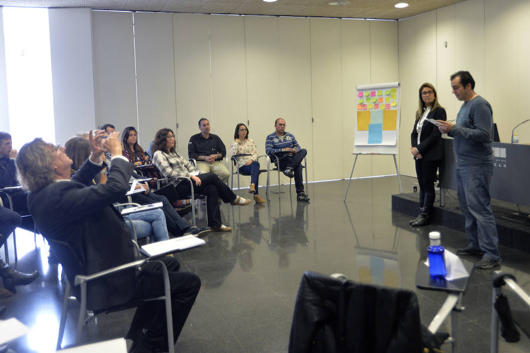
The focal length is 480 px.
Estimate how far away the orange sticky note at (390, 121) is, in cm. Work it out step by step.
Opposite edges: (390, 109), (390, 130)
Actual size ≈ 30.8 cm
Apparent size = 130 − 109 = 21 px
Distance = focal length × actual size / apparent size = 480 × 30.8 / 21 = 704.0 cm
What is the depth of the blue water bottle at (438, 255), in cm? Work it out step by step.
Opposite edges: (433, 231), (438, 279)
Actual size ≈ 21.9 cm
Apparent size = √((438 − 433)² + (279 − 231)²) = 48 px
Distance = focal length × actual size / apparent size = 480 × 21.9 / 48 = 219.0 cm
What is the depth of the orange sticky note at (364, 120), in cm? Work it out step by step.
Opposite edges: (363, 110), (363, 130)
Actual size ≈ 31.6 cm
Apparent size = 130 − 110 = 20 px
Distance = focal length × actual size / apparent size = 480 × 31.6 / 20 = 758.4 cm
